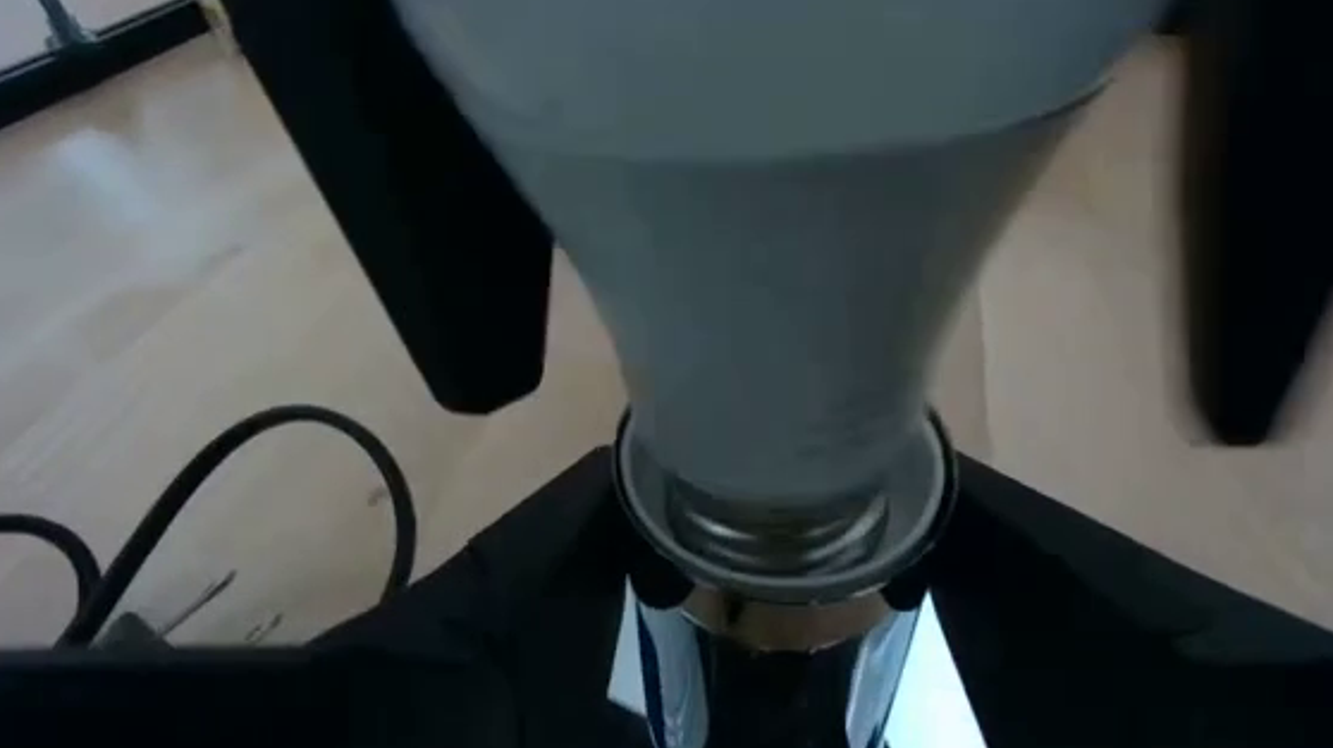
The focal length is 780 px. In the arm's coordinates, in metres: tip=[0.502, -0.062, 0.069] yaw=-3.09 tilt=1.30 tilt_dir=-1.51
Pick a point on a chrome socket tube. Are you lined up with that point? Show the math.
Chrome socket tube: pixel (784, 670)
Spot straight below the gripper: (756, 719)
Offset right in the picture ≈ 0.001 m
Offset up in the picture ≈ -0.029 m (as if seen from straight overhead; perspective puts the point's pixel above the landing spot)
Picture right, in the arm's axes = (cos(yaw), sin(yaw)) = (cos(-3.09), sin(-3.09)) = (-0.999, -0.052)
Picture up, in the arm's axes = (-sin(yaw), cos(yaw)) = (0.052, -0.999)
Move = offset right × picture right + offset up × picture up = 0.001 × (-0.999, -0.052) + (-0.029) × (0.052, -0.999) = (-0.003, 0.029) m
New position = tip + move = (0.502, -0.062) + (-0.003, 0.029) = (0.499, -0.033) m
Length of the move = √((-0.003)² + 0.029²) = 0.029 m
Lined up (within 0.02 m)? 0.029 ≥ 0.02, so no
